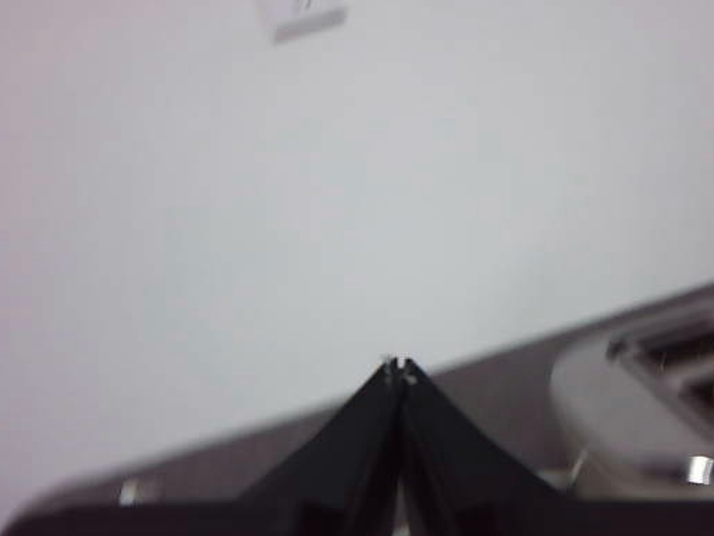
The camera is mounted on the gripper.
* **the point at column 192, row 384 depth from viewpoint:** 0.804 m
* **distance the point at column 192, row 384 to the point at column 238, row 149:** 0.297 m
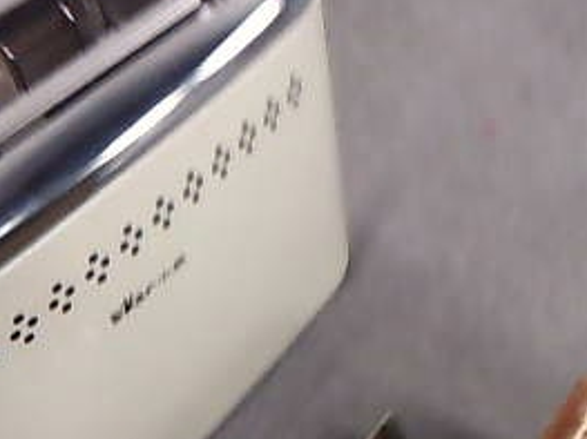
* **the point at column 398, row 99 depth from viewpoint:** 0.568 m
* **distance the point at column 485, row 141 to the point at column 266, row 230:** 0.197 m
